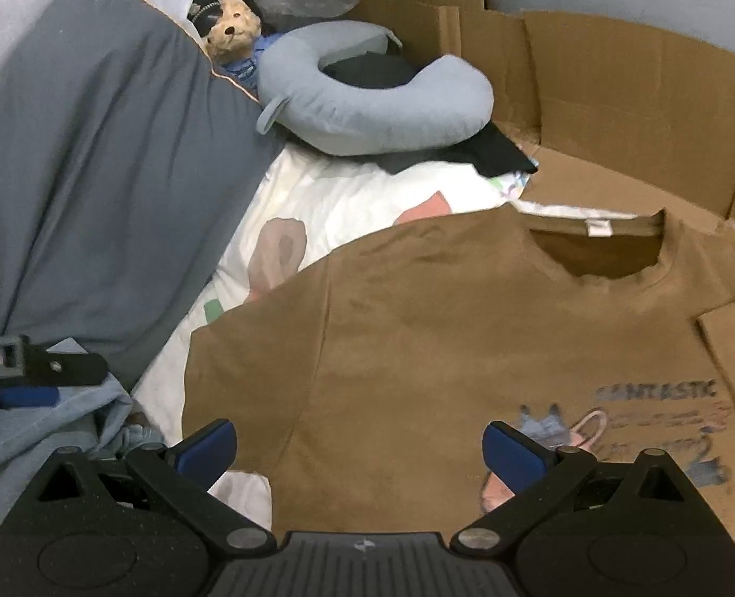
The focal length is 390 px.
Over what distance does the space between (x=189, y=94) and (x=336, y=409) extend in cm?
41.1

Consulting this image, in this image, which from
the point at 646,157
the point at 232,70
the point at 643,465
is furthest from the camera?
the point at 232,70

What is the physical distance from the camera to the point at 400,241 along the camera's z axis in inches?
15.25

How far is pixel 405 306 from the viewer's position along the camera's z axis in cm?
36.6

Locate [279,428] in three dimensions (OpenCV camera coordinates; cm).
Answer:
(-8.0, 11.7, 33.4)

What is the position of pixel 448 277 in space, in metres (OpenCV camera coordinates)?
(0.077, -0.021, 0.370)

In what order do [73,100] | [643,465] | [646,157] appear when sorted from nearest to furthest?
[643,465], [73,100], [646,157]

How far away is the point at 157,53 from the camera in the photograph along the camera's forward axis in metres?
0.362

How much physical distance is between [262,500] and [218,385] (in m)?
0.139

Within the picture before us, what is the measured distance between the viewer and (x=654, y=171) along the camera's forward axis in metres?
0.405

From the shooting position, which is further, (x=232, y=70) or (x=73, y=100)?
(x=232, y=70)

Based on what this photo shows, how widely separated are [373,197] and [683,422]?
375 mm

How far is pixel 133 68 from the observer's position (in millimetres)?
345

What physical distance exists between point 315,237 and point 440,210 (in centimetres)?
13.9

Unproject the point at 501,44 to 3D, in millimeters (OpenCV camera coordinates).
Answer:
(184, -357, 438)

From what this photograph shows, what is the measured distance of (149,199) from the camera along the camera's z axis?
0.400m

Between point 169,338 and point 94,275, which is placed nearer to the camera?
point 94,275

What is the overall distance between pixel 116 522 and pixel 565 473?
0.088 meters

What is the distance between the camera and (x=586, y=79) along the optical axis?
39.4 cm

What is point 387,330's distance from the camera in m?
0.359

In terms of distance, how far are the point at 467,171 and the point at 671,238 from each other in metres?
0.240

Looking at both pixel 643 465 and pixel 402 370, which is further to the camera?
pixel 402 370

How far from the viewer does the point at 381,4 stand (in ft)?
1.564
